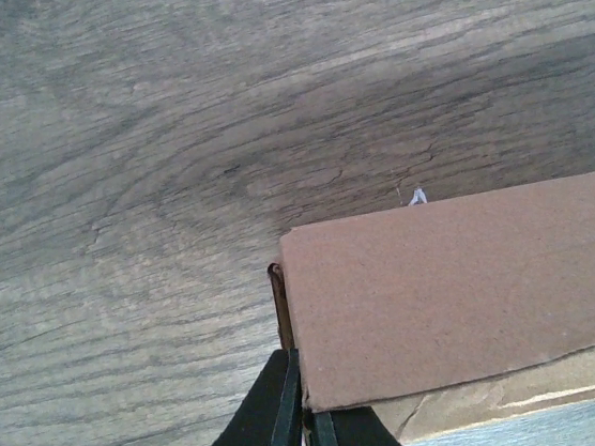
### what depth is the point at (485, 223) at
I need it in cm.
9.9

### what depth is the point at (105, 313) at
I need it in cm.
21.0

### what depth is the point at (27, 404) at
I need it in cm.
21.2

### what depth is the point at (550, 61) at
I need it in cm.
20.0

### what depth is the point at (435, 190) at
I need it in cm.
20.4

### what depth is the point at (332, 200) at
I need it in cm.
20.5

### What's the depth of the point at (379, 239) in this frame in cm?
9.8

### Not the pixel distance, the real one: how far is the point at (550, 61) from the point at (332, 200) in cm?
12.6

